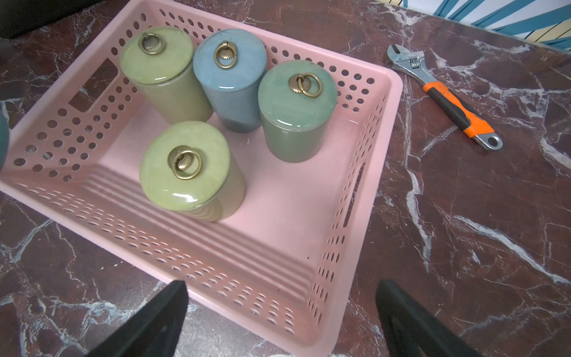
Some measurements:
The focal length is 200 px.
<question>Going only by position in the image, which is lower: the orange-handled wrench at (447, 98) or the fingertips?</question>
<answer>The fingertips are lower in the image.</answer>
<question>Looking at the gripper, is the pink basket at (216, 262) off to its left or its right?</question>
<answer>Hmm, left.</answer>
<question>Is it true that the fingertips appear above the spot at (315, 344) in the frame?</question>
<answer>Yes.</answer>
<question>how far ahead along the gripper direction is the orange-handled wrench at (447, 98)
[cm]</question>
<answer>23.8 cm more.</answer>
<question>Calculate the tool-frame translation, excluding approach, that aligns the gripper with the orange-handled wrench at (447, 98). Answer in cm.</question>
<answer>It's 23.5 cm to the right and 5.2 cm up.</answer>
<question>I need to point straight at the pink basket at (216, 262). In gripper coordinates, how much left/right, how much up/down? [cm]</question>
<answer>The sideways and vertical offset from the gripper's axis to the pink basket at (216, 262) is 7.5 cm to the left and 9.8 cm down.</answer>
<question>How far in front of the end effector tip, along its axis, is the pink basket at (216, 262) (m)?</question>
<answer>0.101 m.</answer>
